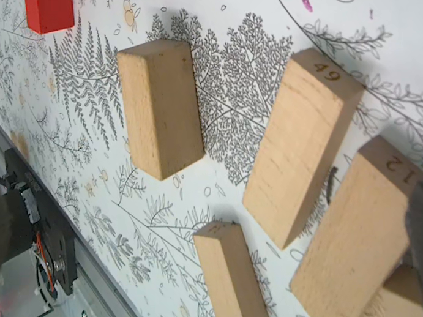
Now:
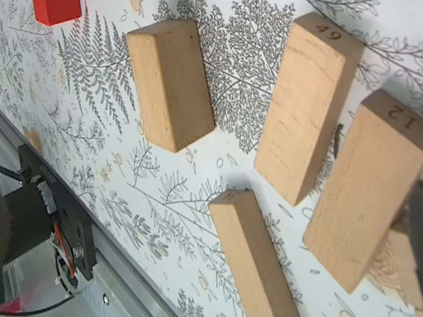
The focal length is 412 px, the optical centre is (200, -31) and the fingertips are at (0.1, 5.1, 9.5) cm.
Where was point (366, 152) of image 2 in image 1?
[361, 204]
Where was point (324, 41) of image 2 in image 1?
[322, 81]
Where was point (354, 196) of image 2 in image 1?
[345, 247]
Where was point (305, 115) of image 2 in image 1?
[298, 157]
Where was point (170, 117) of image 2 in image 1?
[157, 143]
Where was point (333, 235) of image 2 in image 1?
[322, 285]
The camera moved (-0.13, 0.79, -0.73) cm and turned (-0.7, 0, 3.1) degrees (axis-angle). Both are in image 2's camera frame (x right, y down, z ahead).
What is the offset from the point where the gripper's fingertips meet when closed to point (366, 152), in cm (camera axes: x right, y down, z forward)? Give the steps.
Same point in image 1: (361, 204)
Lens distortion: small
Corrected for the turn = (361, 204) rotated by (0.7, 0, -3.1) degrees = (372, 188)
Shift in y = 188 − 152 = 36 px
Pixels from centre = 188 − (-31) = 219 px
Depth = (focal length × move down − pixels from centre × move ahead) / shift = (412 × 0.79 − 219 × (-0.73)) / 36 = (325.48 − (-159.87)) / 36 = 485.35 / 36 = 13.5 cm
Right of the camera ≈ 5.4 cm
Down from the camera ≈ 5.6 cm
Offset = (right, down, depth) − fingertips = (5.4, 5.6, 13.5) − (0.1, 5.1, 9.5) = (5.3, 0.5, 4.0) cm
Between the fingers? no
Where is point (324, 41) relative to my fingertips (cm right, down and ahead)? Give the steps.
Same point in image 1: (322, 81)
Lens distortion: small, but non-square pixels can throw off triangulation
Depth ≈ 15.0 cm
Right of the camera ≈ 4.5 cm
Down from the camera ≈ 2.4 cm
Offset = (right, down, depth) − fingertips = (4.5, 2.4, 15.0) − (0.1, 5.1, 9.5) = (4.4, -2.7, 5.5) cm
Between the fingers? no
